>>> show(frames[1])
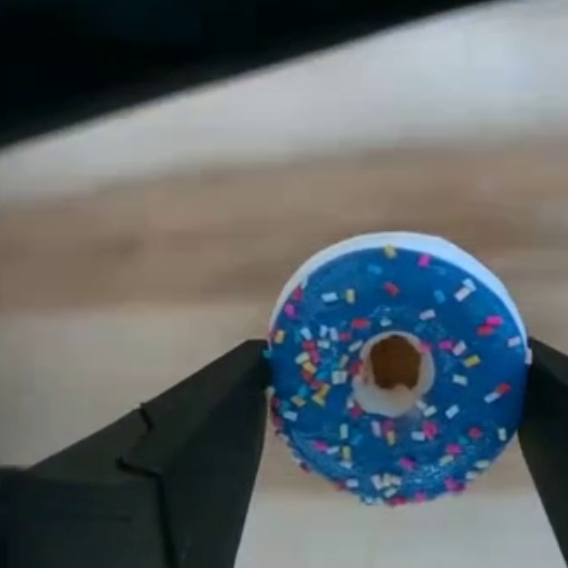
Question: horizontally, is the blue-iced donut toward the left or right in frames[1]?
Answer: right

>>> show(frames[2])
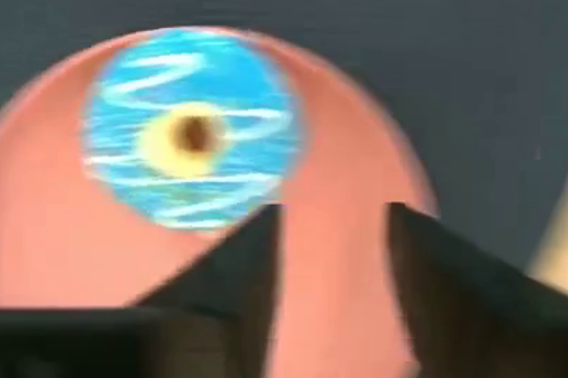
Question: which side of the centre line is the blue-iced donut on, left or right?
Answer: left

